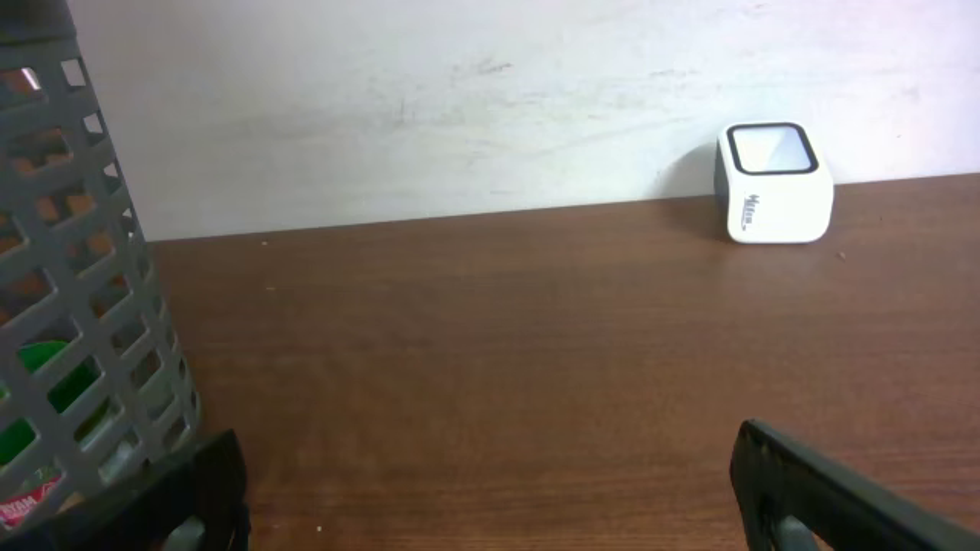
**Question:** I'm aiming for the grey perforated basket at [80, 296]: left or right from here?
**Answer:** Left

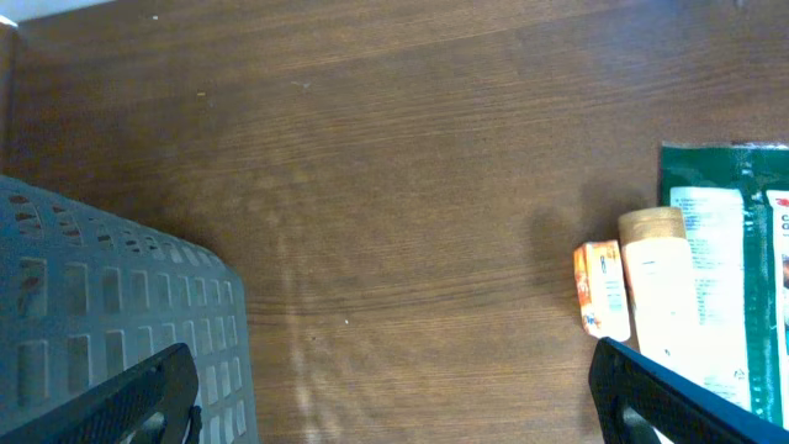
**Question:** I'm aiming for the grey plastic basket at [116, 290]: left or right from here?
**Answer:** Left

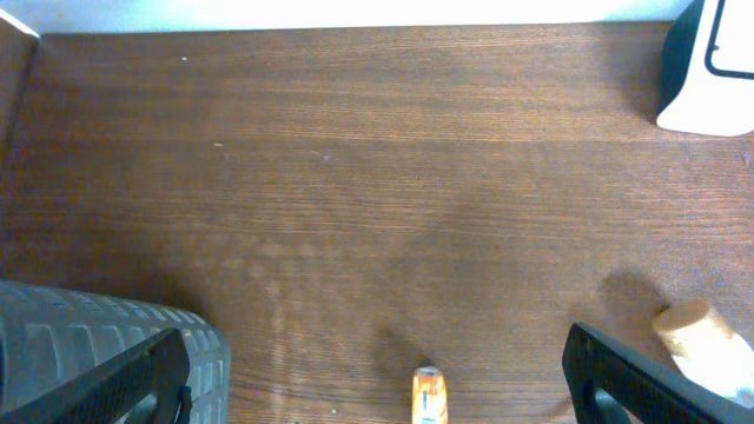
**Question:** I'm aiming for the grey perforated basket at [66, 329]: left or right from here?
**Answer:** Left

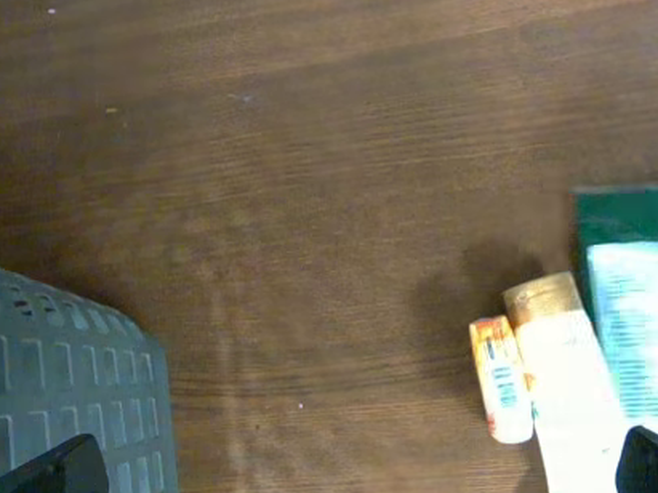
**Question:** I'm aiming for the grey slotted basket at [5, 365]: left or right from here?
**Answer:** Left

